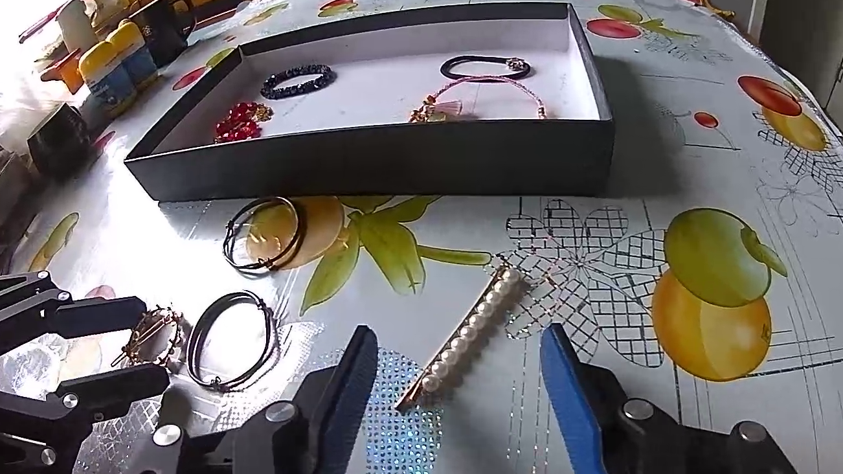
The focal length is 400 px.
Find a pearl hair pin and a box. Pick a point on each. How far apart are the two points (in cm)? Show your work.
Pearl hair pin: at (505, 282), depth: about 15.0 cm
Box: at (343, 139), depth: about 16.9 cm
Gap across the image: about 9.2 cm
Depth gap = 16.9 - 15.0 = 1.9 cm
Straight-line distance = sqrt(gap across the image^2 + depth gap^2) = sqrt(9.2^2 + 1.9^2) = 9.4 cm
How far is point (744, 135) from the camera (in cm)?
19.8
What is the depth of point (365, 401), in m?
0.099
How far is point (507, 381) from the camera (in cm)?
12.9
